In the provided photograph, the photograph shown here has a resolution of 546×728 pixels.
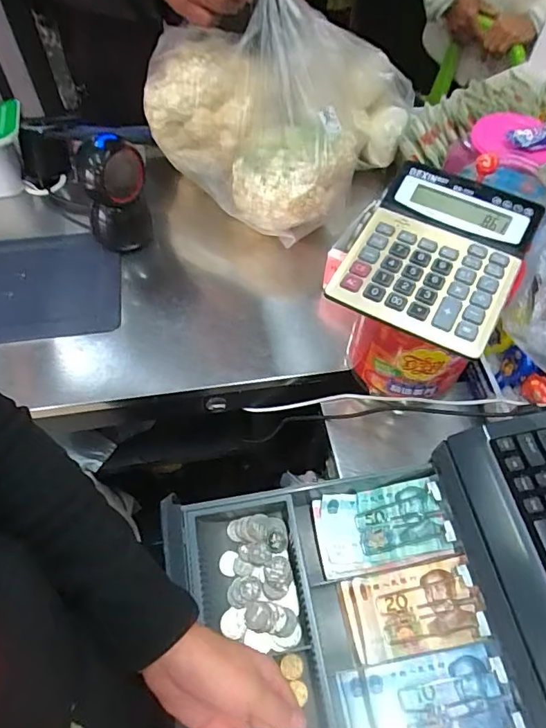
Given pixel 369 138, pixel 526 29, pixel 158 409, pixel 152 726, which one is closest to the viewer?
pixel 152 726

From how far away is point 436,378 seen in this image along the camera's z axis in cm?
55.2

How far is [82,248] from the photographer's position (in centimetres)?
74.2

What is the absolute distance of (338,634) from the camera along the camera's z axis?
1.432ft

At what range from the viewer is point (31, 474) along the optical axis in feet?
1.14

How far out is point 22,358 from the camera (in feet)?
2.20

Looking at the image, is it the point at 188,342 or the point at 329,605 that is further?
the point at 188,342

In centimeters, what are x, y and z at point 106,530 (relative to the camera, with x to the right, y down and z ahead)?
(-12.4, 12.4, 35.7)

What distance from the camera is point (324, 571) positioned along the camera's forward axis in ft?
1.51

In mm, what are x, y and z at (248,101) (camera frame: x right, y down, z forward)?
(-35, -368, 691)

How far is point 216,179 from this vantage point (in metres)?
0.74

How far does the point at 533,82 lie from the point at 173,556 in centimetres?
87.6

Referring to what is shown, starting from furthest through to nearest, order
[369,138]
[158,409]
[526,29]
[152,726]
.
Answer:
[526,29]
[369,138]
[158,409]
[152,726]

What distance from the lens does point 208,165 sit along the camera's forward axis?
29.07 inches

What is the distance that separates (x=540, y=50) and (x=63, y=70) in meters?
1.87

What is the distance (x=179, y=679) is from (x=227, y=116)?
68.8cm

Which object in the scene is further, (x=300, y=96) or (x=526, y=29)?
(x=526, y=29)

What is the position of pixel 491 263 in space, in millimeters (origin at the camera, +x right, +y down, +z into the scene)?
(203, -92, 447)

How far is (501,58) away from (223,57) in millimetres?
721

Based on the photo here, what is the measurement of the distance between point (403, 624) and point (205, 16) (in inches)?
28.48

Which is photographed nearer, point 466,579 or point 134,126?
point 466,579

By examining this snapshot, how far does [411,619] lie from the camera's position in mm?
432

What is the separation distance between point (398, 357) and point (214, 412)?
0.27 meters
